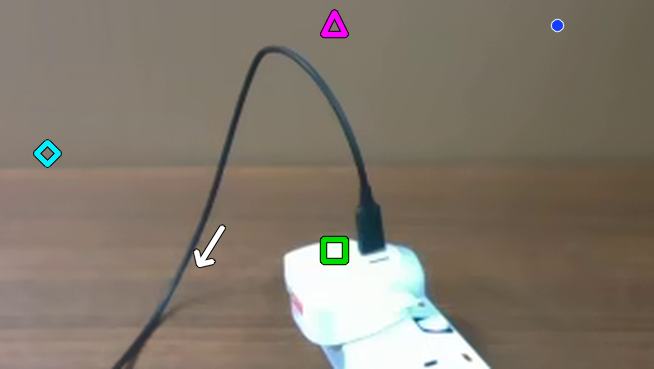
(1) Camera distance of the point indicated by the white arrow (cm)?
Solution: 50.8
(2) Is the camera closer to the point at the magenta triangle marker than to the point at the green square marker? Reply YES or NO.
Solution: NO
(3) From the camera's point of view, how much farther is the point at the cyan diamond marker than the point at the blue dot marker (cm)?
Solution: 9.4
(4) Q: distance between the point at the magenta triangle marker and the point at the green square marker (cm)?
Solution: 26.1
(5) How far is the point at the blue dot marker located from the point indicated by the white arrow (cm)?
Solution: 34.1
